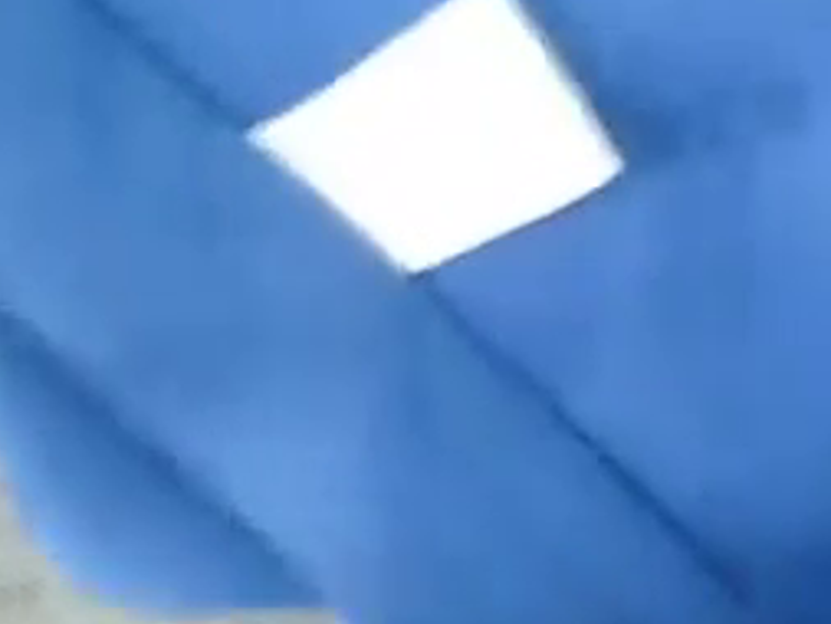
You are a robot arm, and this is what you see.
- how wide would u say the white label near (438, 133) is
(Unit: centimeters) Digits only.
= 2.5
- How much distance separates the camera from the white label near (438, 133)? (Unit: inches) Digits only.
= 5.2
